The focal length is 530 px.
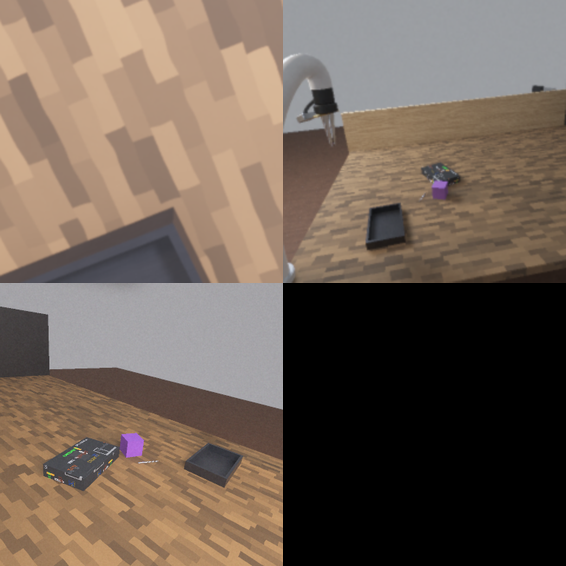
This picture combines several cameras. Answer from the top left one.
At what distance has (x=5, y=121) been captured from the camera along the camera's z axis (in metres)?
0.413

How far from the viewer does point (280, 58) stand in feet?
1.259

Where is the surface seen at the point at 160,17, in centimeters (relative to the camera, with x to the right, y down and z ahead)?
(1.3, -8.8, 38.0)

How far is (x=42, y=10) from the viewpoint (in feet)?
1.260

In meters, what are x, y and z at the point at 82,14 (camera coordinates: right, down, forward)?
(-0.042, -0.090, 0.383)

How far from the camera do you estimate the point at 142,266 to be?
44.3cm

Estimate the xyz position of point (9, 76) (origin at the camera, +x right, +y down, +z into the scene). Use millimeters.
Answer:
(-99, -48, 401)

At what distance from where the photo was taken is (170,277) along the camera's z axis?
1.457ft

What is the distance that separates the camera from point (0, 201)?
435 mm

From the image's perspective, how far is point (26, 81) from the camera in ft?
1.317

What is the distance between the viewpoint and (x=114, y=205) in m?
0.429

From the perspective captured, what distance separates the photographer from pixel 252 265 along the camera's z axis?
43.9cm
